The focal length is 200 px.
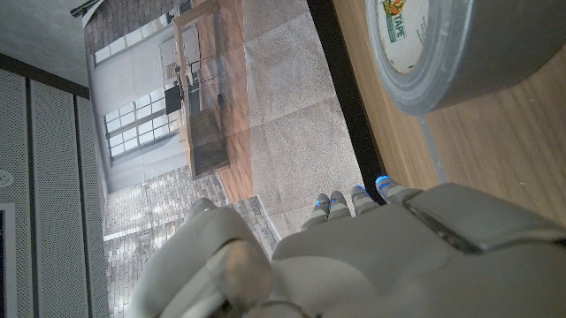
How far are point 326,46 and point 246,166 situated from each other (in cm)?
36.4

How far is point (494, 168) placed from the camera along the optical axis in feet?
0.504

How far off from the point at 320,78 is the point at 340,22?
5.76 inches

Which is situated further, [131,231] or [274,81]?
[131,231]

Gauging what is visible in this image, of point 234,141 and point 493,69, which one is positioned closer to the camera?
point 493,69

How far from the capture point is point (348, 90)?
1.676 ft

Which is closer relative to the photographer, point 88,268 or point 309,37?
point 309,37

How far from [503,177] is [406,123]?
0.153 metres

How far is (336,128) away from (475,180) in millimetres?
312

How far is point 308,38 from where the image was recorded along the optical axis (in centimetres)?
51.2

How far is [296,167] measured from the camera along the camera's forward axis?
0.484m

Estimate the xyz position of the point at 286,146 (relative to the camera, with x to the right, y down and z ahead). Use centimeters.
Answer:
(0.8, -5.3, 49.7)

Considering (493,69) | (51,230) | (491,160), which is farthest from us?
(51,230)

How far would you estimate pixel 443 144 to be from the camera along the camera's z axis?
0.210m

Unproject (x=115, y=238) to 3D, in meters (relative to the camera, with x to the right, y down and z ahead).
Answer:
(-0.523, 0.198, 0.609)

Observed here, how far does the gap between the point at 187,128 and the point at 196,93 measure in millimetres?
102

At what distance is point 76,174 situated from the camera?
3.548 ft

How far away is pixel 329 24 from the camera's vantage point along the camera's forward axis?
0.547 meters

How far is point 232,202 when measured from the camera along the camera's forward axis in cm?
51.9

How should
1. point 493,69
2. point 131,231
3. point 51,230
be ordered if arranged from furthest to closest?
point 51,230, point 131,231, point 493,69

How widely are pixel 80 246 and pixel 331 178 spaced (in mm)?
1315

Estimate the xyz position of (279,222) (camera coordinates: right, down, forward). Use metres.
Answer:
(-0.010, 0.120, 0.478)

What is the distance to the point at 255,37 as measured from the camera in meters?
0.555
